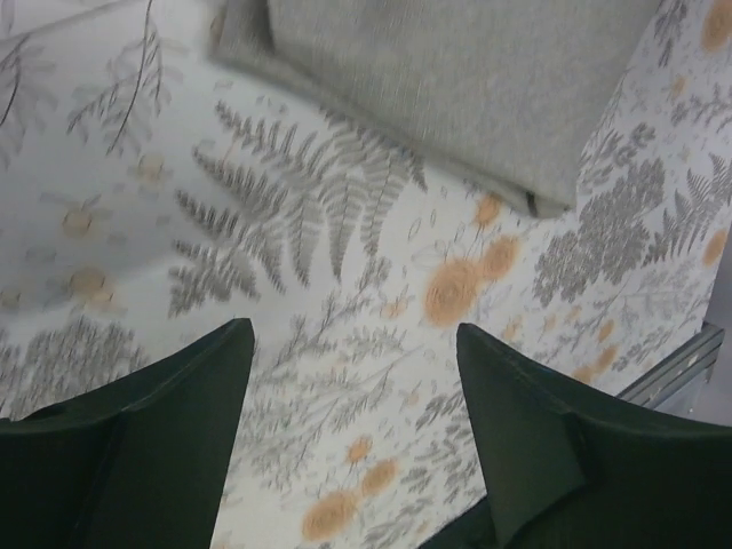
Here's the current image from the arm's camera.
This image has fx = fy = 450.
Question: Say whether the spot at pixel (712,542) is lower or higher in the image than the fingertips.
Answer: lower

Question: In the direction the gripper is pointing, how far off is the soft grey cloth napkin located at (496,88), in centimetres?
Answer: 11.9

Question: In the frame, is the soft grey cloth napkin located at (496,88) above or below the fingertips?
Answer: above

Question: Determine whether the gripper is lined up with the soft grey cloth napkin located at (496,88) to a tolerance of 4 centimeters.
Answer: nope

